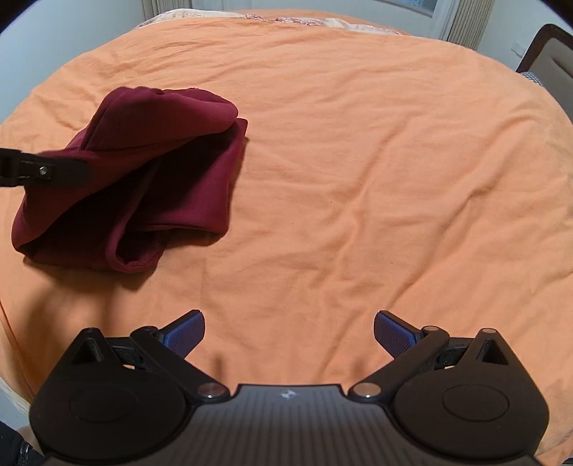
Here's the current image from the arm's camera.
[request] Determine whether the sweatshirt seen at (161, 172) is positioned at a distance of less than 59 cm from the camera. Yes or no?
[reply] yes
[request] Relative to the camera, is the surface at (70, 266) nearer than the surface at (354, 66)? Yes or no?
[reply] yes
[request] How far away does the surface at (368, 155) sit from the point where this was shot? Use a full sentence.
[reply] Looking through the camera, the surface at (368, 155) is about 30.4 cm away.
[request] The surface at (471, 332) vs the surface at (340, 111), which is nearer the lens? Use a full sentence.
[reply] Of the surface at (340, 111) and the surface at (471, 332), the one nearer the lens is the surface at (471, 332).
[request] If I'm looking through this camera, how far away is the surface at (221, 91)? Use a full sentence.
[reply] From where the picture was taken, the surface at (221, 91) is about 35.0 cm away.
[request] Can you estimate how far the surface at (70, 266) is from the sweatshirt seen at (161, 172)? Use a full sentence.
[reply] Measured in 3D, the distance from the sweatshirt seen at (161, 172) to the surface at (70, 266) is 14.5 cm.
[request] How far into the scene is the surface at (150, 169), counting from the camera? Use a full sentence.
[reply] The surface at (150, 169) sits 22.2 cm from the camera.
